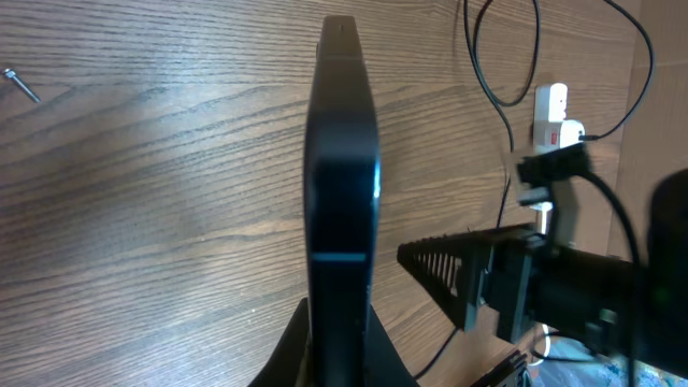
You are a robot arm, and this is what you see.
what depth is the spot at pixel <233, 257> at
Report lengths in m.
Roughly 0.310 m from the viewpoint.
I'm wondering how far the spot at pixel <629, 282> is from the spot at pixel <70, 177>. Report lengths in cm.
I'd say 35.9 cm.
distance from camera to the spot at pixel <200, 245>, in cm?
29.1 cm.
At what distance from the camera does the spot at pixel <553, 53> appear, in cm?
Roughly 56.7 cm.
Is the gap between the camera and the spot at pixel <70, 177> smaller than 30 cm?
yes
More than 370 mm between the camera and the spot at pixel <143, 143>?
no
